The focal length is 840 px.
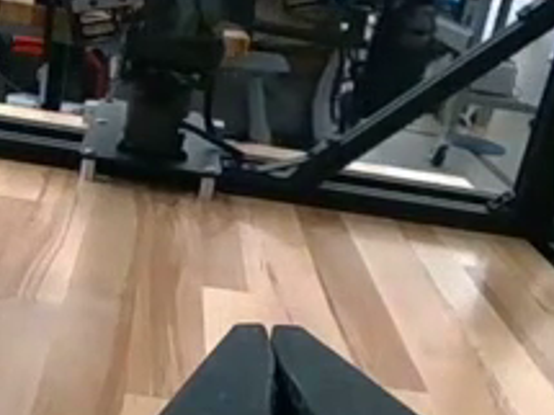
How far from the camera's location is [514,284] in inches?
27.09

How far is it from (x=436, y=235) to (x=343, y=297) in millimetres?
192

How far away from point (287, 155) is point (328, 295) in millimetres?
265

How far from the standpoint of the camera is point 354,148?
2.546 feet

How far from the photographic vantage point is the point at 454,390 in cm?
50.7

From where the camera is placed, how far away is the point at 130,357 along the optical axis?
1.538 ft

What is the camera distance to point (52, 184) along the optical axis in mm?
709

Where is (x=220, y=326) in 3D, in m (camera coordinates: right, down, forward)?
(-0.037, 0.074, 0.524)

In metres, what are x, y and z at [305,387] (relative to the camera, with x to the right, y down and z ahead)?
(0.003, 0.018, 0.085)

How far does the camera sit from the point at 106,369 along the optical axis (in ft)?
1.483

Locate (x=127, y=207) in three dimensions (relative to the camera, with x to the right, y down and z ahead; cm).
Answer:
(-12.6, 0.0, 68.9)

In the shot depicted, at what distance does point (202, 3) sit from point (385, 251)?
0.264 m

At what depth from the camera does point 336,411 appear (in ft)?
0.262

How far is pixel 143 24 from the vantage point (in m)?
0.601

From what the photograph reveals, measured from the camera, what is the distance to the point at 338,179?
80.9cm
